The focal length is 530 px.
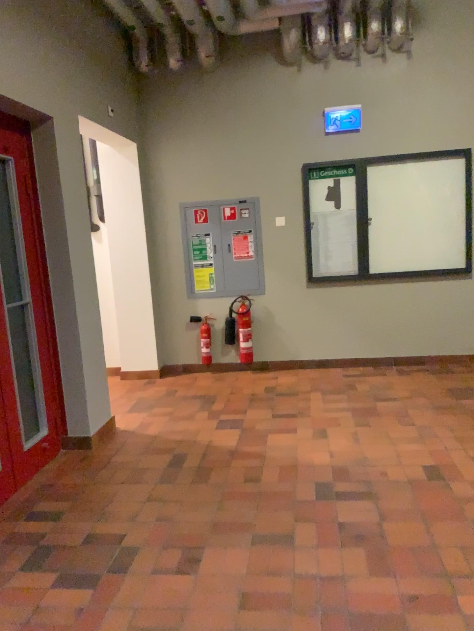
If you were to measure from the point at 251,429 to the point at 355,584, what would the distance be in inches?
68.9

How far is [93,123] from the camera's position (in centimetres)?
406

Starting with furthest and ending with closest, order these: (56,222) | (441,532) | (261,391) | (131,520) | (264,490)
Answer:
(261,391), (56,222), (264,490), (131,520), (441,532)

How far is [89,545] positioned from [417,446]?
2010 mm

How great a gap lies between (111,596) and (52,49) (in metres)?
3.10

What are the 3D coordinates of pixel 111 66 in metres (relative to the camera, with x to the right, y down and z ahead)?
(-1.05, -2.03, 4.41)

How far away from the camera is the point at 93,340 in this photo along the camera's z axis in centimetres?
379

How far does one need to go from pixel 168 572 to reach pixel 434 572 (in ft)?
3.58

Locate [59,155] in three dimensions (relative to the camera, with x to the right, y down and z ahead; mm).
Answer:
(-1129, -981, 3363)

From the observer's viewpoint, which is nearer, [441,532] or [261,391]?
[441,532]

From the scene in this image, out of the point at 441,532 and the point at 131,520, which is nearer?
the point at 441,532

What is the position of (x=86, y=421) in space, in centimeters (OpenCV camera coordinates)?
(-105, 80, 371)

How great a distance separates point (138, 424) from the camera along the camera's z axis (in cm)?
400

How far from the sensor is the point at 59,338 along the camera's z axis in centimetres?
355

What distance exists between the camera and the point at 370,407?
4047 millimetres

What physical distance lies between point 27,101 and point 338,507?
277cm

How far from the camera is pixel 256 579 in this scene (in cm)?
213

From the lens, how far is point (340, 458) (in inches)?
125

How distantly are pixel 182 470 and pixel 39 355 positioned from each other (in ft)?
4.00

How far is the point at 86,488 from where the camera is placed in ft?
9.86

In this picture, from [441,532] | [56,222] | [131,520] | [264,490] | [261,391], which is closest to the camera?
[441,532]

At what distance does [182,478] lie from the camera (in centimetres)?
306
